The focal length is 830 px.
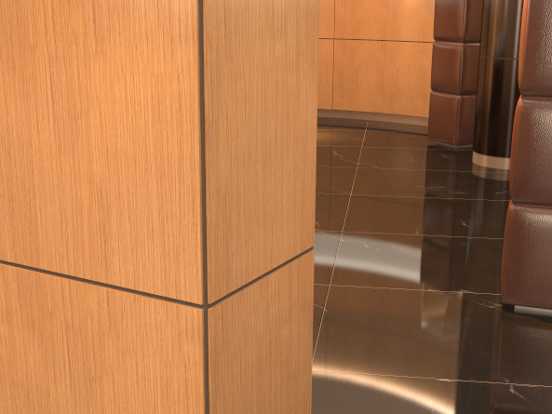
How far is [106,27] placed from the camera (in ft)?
4.46

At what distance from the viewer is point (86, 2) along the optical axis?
137 centimetres

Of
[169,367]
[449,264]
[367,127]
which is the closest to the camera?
[169,367]

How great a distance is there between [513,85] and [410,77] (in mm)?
2524

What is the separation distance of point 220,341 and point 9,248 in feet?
1.55

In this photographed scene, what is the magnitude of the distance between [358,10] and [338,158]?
273 cm

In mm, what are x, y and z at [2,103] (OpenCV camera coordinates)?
(-503, -190, 1518)

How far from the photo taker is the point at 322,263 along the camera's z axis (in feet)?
15.0

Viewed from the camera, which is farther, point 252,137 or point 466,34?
point 466,34

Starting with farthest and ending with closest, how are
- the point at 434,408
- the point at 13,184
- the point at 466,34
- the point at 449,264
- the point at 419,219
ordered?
the point at 466,34, the point at 419,219, the point at 449,264, the point at 434,408, the point at 13,184

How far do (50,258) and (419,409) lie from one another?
1.82m

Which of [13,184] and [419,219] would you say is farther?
[419,219]

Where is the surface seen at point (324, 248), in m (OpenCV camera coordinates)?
(0.28, 0.25, 4.83)

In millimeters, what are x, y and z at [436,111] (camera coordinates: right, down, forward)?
(1578, -945, 8147)

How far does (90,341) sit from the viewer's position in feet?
5.05

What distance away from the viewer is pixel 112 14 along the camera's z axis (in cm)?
135

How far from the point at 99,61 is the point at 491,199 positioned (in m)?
5.01

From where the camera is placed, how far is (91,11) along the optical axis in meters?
1.37

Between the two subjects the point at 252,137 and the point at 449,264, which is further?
the point at 449,264

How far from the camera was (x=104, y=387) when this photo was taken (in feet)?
5.08

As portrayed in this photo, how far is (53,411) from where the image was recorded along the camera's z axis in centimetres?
163

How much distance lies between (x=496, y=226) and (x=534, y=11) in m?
2.06

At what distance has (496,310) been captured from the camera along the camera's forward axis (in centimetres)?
391
